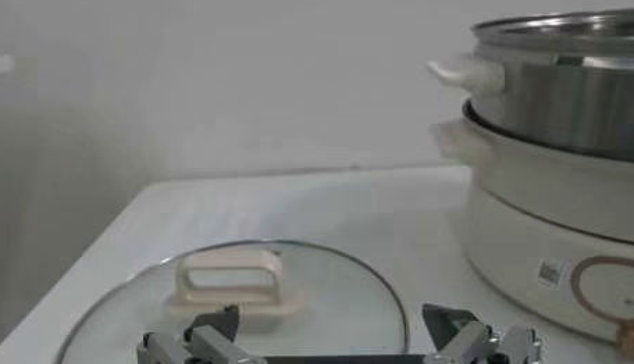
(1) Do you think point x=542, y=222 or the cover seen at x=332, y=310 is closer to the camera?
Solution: point x=542, y=222
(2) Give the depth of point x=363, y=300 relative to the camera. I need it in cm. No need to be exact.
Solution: 40 centimeters
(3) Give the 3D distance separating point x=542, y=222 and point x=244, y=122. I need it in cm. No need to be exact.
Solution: 46 centimeters
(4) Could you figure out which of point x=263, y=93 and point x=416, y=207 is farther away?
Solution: point x=263, y=93
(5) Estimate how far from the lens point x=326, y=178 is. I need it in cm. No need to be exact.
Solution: 69 centimeters
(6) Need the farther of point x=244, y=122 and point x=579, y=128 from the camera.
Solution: point x=244, y=122
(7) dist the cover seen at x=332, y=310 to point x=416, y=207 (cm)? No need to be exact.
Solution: 23 centimeters
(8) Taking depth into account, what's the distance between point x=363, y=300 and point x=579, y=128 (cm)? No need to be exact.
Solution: 22 centimeters
